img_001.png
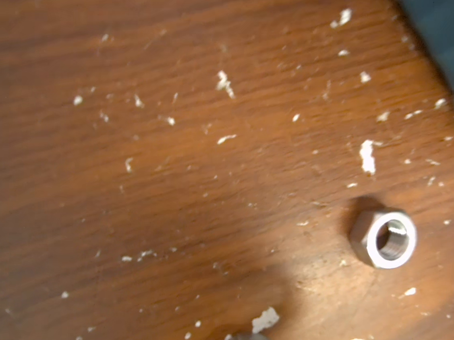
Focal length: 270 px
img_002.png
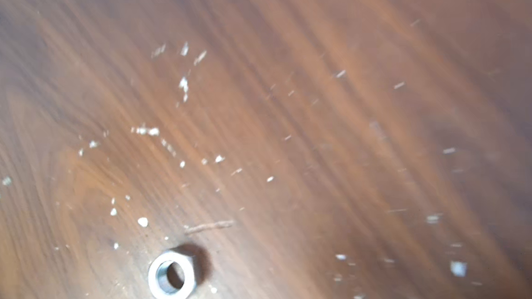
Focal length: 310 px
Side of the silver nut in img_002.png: left.
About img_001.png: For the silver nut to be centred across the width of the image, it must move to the left.
